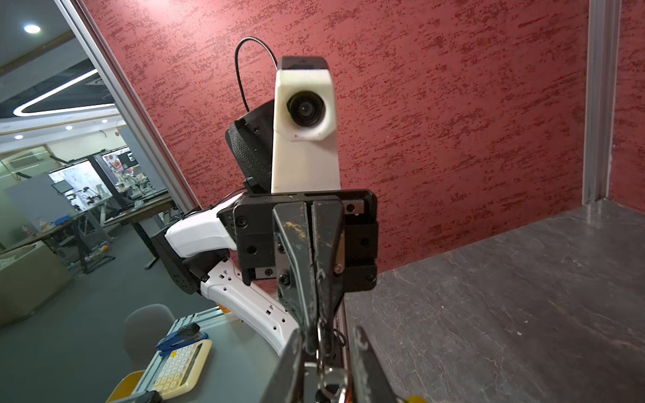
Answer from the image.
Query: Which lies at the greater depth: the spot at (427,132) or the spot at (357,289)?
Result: The spot at (427,132).
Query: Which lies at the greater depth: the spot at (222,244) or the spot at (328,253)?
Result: The spot at (222,244).
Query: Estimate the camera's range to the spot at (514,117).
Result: Roughly 614mm.
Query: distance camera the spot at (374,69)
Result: Roughly 570mm.
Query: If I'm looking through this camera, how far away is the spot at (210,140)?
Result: Roughly 627mm.
